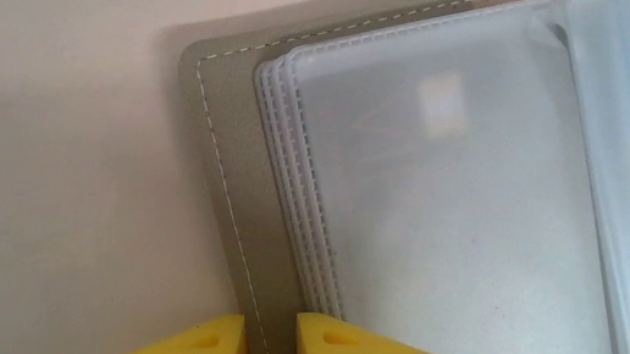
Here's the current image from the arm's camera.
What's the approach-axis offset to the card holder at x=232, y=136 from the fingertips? roughly 1.5 centimeters
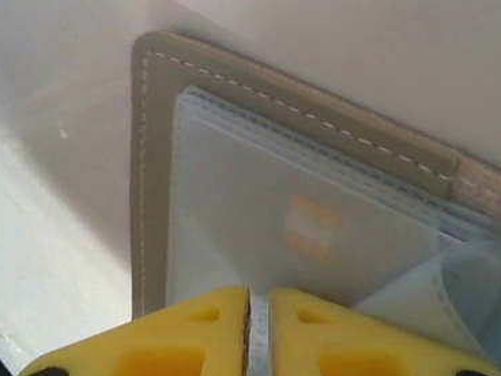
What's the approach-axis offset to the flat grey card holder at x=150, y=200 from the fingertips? roughly 3.0 centimeters
